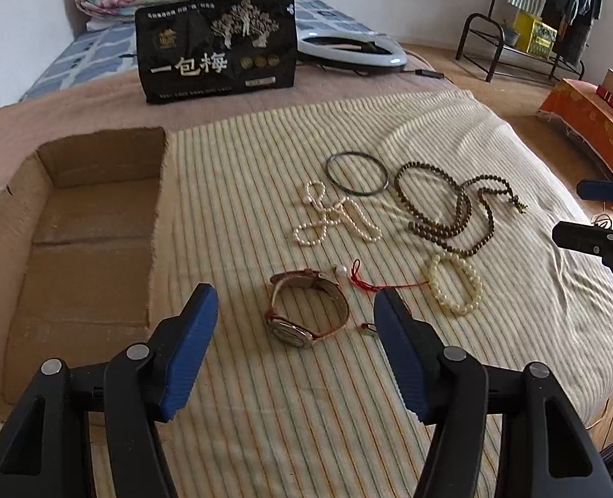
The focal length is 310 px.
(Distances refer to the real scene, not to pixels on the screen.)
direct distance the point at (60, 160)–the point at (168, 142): 0.141 m
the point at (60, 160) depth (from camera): 0.243 m
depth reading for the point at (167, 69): 0.349 m
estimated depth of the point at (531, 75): 1.801 m
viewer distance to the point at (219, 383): 0.196 m
